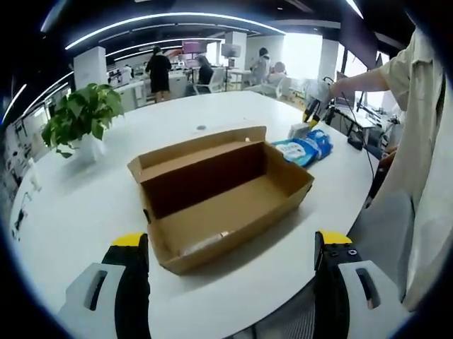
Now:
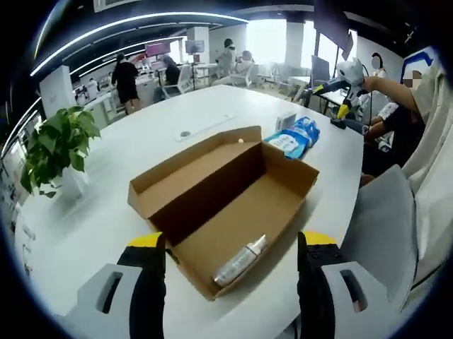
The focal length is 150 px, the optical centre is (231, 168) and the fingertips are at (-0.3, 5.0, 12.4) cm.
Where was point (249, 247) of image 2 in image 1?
[223, 235]
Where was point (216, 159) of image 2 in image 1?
[219, 149]
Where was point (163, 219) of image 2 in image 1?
[154, 188]
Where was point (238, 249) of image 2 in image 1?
[213, 234]
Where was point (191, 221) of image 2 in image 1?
[180, 199]
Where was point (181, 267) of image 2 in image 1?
[151, 232]
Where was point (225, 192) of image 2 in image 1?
[219, 181]
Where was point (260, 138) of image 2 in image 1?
[264, 138]
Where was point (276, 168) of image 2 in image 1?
[275, 170]
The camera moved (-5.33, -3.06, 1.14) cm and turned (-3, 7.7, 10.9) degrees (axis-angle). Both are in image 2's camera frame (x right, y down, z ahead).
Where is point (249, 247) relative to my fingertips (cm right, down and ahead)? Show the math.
Same point in image 1: (223, 235)
Lens distortion: small
Without the rotation = (223, 235) rotated by (3, -7.7, -10.9) degrees = (215, 229)
Parallax in x = 215 - 249 = -34 px
Pixels from centre = 215 - 231 = -16 px
Depth = (focal length * move right - pixels from centre * move ahead) / parallax = (150 * (-5.33) - (-16) * 1.14) / (-34) = (-799.5 - (-18.24)) / (-34) = -781.26 / (-34) = 23.0 cm
Right of the camera: about 3.0 cm
Down from the camera: about 13.7 cm
From the fingertips = (right, down, depth) - fingertips = (3.0, 13.7, 23.0) - (-0.3, 5.0, 12.4) = (3.3, 8.7, 10.6) cm
Between the fingers? no
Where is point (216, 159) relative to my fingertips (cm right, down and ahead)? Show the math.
Same point in image 1: (219, 149)
Lens distortion: small
Without the rotation = (219, 149) rotated by (3, -7.7, -10.9) degrees = (194, 145)
Parallax in x = 194 - 216 = -22 px
Pixels from centre = 194 - 231 = -37 px
Depth = (focal length * move right - pixels from centre * move ahead) / parallax = (150 * (-5.33) - (-37) * 1.14) / (-22) = (-799.5 - (-42.18)) / (-22) = -757.32 / (-22) = 34.4 cm
Right of the camera = (x - centre x) * depth / focal length = (216 - 231) * 34.4 / 150 = -3.4 cm
Down from the camera = (y - centre y) * depth / focal length = (159 - 168) * 34.4 / 150 = -2.1 cm
From the fingertips = (right, down, depth) - fingertips = (-3.4, -2.1, 34.4) - (-0.3, 5.0, 12.4) = (-3.1, -7.1, 22.0) cm
Between the fingers? no
